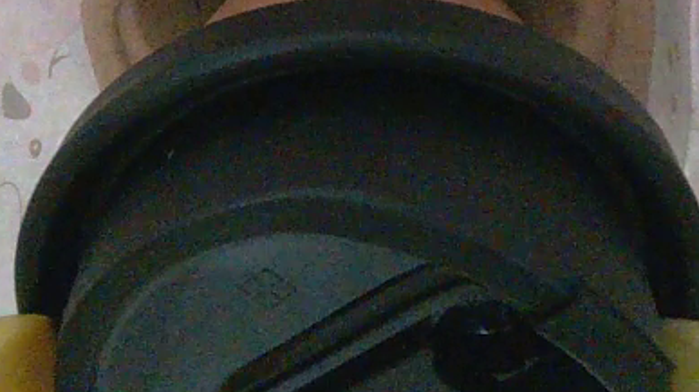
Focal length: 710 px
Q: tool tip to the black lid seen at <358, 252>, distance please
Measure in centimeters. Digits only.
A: 2.8
